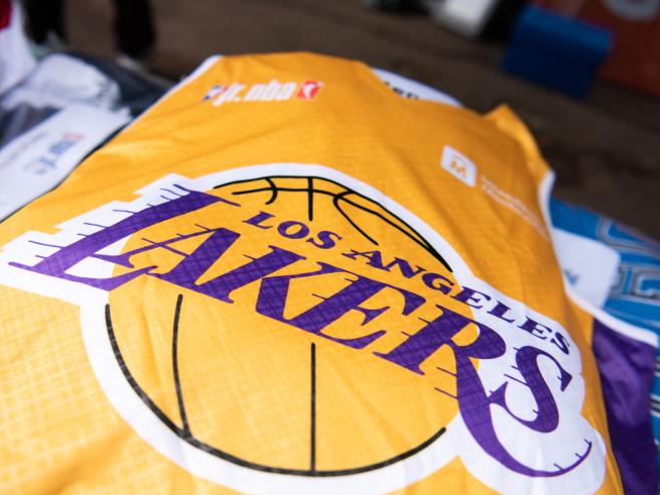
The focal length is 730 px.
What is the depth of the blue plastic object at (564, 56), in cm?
89.4
